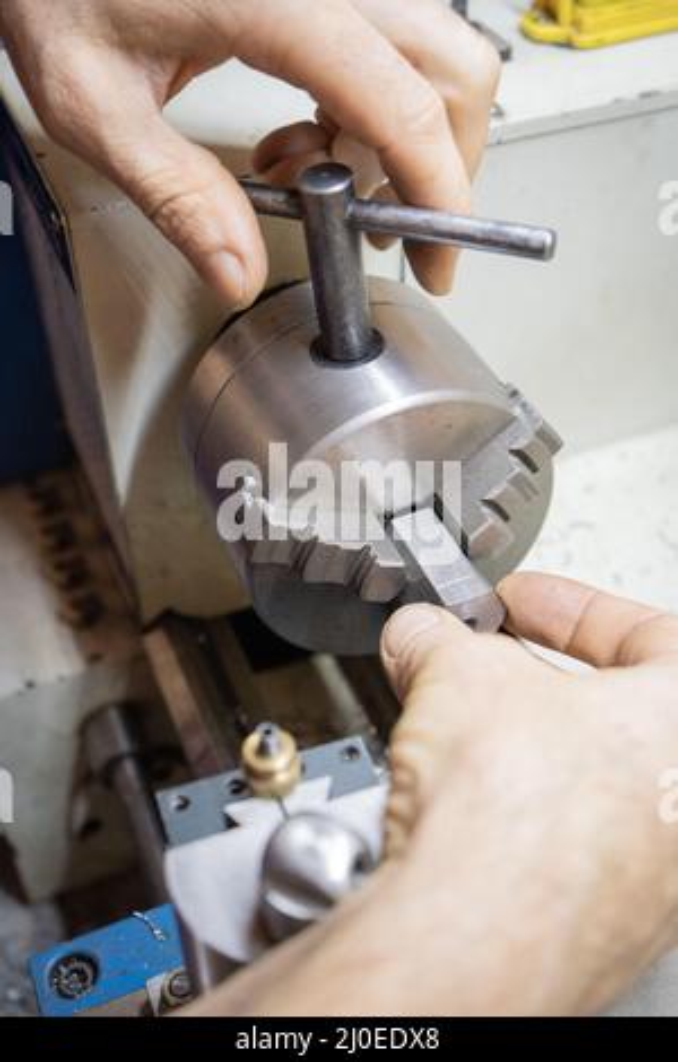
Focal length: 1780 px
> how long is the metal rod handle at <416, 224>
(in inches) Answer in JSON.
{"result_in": 3.4}
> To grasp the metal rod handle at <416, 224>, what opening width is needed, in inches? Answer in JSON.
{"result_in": 0.4}
